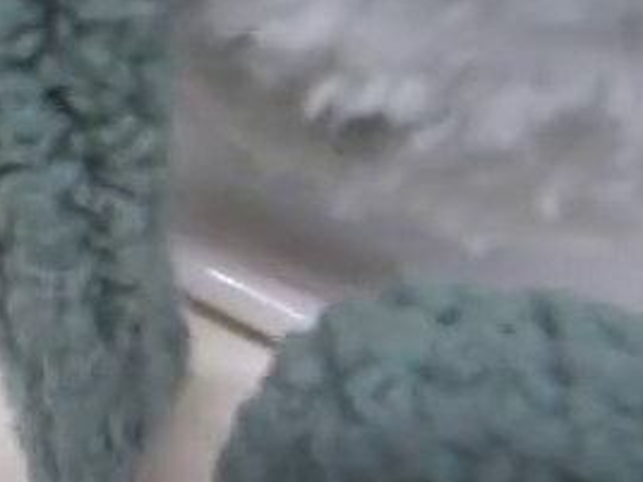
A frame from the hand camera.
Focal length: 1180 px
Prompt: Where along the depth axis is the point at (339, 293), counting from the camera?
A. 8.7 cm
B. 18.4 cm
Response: B

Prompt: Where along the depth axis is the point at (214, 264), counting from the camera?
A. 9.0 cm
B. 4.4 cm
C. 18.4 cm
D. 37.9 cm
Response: C

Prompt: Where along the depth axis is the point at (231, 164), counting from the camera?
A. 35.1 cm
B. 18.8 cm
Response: B

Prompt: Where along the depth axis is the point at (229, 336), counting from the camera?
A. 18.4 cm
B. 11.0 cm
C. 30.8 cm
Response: A

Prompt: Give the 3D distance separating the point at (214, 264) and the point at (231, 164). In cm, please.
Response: 1.7 cm

